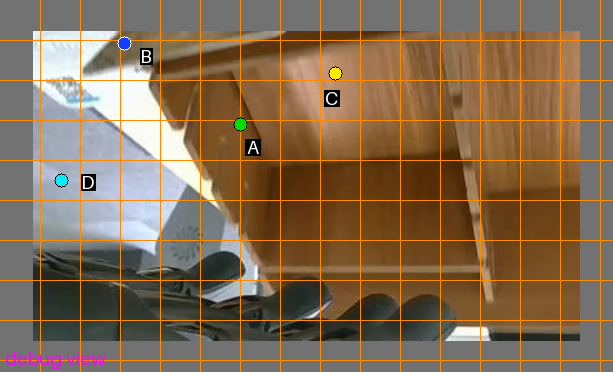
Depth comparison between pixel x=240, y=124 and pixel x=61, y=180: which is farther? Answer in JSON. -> {"result": "pixel x=61, y=180"}
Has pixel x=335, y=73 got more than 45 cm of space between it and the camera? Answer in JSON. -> {"result": false}
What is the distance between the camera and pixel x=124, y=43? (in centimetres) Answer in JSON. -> {"result_cm": 13.8}
